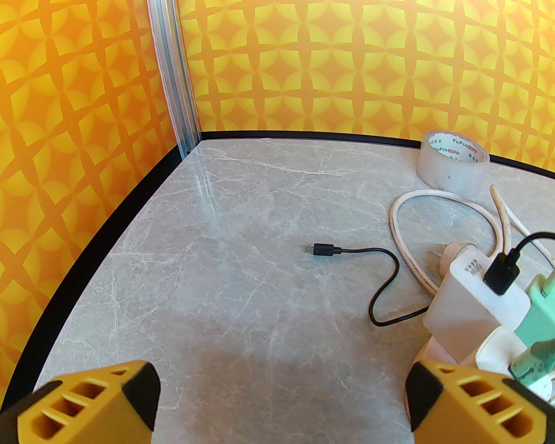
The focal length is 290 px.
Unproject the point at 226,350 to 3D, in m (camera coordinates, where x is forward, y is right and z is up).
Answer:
(0.185, -0.033, -0.081)

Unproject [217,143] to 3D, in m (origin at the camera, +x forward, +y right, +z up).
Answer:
(0.416, -0.086, 0.132)

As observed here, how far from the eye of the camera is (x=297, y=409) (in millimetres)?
151

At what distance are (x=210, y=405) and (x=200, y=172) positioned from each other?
0.912 ft

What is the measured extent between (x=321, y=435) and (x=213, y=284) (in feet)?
0.47

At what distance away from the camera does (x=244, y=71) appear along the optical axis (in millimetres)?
398

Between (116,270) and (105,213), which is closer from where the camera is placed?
(116,270)

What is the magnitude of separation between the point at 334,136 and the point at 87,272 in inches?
14.86

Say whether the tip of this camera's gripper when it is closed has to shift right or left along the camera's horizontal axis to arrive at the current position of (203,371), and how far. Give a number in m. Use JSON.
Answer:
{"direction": "left", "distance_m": 0.042}

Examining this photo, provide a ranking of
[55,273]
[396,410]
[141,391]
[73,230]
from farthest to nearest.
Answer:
[73,230] > [55,273] > [396,410] > [141,391]

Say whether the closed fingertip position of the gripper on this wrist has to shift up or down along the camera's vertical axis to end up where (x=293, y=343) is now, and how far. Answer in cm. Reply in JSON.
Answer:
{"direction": "down", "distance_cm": 2.9}

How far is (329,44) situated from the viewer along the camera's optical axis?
1.121ft

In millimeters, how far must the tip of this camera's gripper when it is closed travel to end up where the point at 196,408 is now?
102

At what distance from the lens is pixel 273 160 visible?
36.1 cm

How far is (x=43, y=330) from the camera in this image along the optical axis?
0.672ft

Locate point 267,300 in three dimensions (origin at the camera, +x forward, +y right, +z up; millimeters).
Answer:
(213, -5, -51)

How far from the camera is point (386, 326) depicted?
0.19 meters

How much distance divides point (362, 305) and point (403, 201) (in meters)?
0.14

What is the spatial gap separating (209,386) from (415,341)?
0.467 feet

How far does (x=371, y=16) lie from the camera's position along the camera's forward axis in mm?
296

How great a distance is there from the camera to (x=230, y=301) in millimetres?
214

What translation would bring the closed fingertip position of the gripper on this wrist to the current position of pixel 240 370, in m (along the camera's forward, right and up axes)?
(0.082, -0.017, -0.045)

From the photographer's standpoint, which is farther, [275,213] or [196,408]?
[275,213]

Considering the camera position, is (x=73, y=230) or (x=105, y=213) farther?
(x=105, y=213)

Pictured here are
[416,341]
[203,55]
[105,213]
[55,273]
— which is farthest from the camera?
[203,55]

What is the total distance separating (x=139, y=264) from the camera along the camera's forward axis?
9.80 inches

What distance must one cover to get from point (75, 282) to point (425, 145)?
43.0 cm
